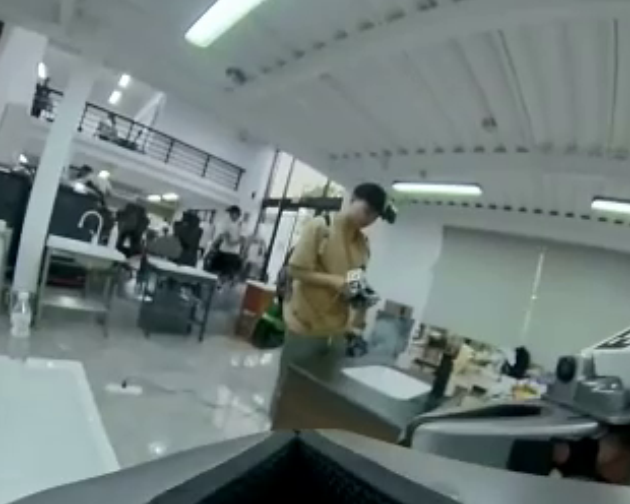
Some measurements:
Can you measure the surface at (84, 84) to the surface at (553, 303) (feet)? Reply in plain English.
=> Straight-line distance, the surface at (84, 84) to the surface at (553, 303): 21.5 ft.
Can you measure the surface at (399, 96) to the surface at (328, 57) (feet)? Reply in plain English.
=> Straight-line distance, the surface at (399, 96) to the surface at (328, 57): 2.7 ft.
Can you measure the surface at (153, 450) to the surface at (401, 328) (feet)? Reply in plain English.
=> Straight-line distance, the surface at (153, 450) to the surface at (401, 328): 14.5 ft.
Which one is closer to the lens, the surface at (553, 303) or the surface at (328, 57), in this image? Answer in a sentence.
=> Depth-wise, of the surface at (553, 303) and the surface at (328, 57), the nearer is the surface at (328, 57).
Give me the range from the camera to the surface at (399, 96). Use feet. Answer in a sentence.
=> Relative to the camera, the surface at (399, 96) sits at a depth of 8.8 ft.
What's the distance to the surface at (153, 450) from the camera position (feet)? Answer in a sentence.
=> The depth of the surface at (153, 450) is 4.1 ft.
